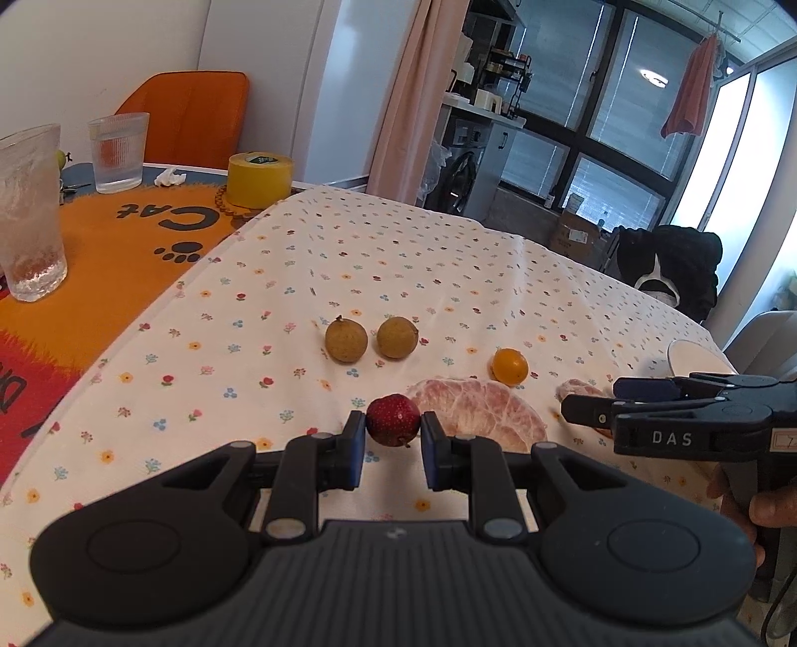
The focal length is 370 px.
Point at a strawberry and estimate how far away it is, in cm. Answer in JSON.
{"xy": [391, 416], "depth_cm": 15.0}
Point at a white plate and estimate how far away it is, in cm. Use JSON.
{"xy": [687, 358], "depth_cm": 29.6}
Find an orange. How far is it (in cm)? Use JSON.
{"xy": [510, 367], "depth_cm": 23.4}
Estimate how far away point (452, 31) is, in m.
0.893
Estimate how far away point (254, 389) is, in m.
0.185
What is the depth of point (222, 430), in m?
0.161
